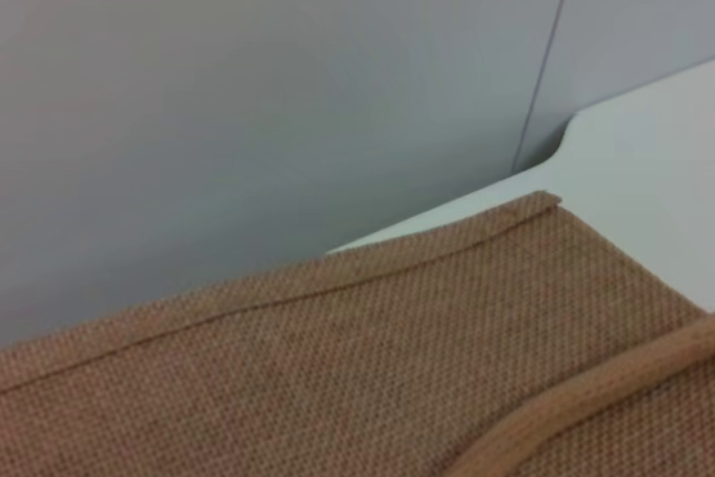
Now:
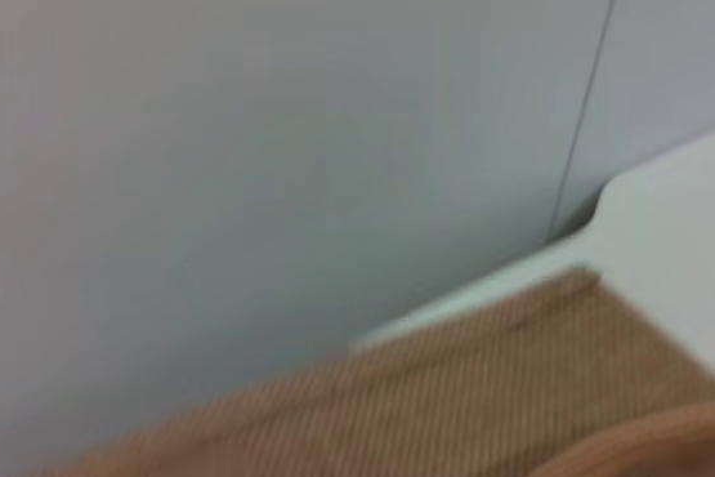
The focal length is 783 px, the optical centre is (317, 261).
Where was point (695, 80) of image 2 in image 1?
[661, 20]
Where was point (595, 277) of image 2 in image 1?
[554, 203]
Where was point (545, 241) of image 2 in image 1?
[507, 179]
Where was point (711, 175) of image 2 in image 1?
[674, 118]
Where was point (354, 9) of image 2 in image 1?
out of view
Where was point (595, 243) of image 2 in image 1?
[557, 176]
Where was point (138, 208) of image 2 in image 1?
[83, 96]
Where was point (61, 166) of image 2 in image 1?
out of view
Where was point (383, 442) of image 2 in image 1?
[333, 347]
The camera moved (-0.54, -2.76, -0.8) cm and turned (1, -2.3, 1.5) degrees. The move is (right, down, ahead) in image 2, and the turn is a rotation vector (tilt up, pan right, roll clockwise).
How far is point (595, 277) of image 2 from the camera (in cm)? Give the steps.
In image 1: (554, 203)
Lens distortion: small
With the camera's turn undone = (554, 203) rotated by (-1, 2.3, -1.5) degrees = (587, 209)
Shift in y = 209 − 277 = -68 px
Pixels from centre = 209 − 261 = -52 px
Depth = (focal length × move down − pixels from centre × move ahead) ÷ shift = (783 × (-2.76) − (-52) × (-0.8)) ÷ (-68) = (-2161.08 − 41.6) ÷ (-68) = -2202.68 ÷ (-68) = 32.4 cm
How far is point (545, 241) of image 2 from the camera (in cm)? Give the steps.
In image 1: (507, 179)
Lens distortion: small
With the camera's turn undone = (507, 179) rotated by (-1, 2.3, -1.5) degrees = (538, 187)
Shift in y = 187 − 241 = -54 px
Pixels from centre = 187 − 261 = -74 px
Depth = (focal length × move down − pixels from centre × move ahead) ÷ shift = (783 × (-2.76) − (-74) × (-0.8)) ÷ (-54) = (-2161.08 − 59.2) ÷ (-54) = -2220.28 ÷ (-54) = 41.1 cm
